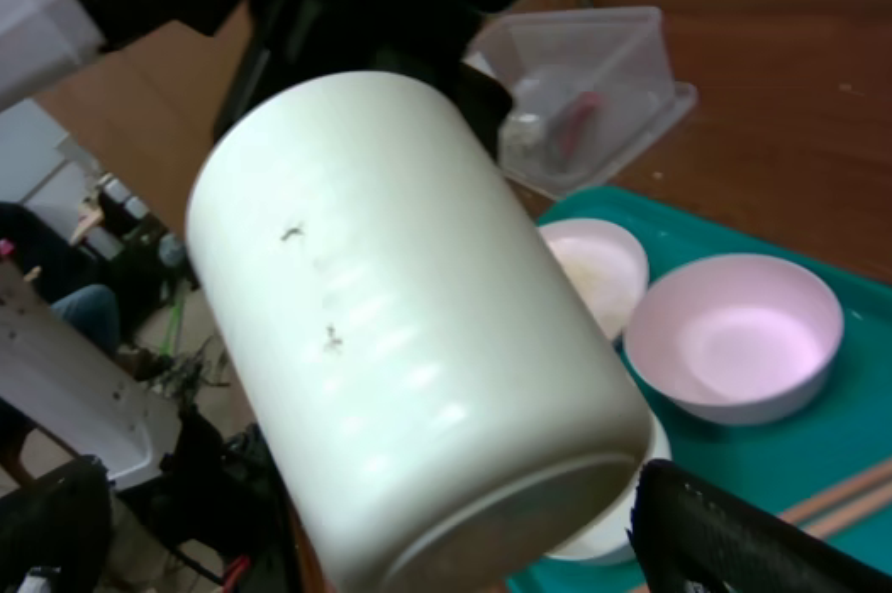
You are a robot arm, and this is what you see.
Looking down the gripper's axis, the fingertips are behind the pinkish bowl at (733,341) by 26.2 cm.
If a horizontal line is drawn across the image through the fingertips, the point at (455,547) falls below it.
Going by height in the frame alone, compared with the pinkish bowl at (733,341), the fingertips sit lower.
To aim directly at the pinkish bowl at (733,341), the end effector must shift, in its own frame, down.
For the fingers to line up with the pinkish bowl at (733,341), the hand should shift 25.2 cm to the right.
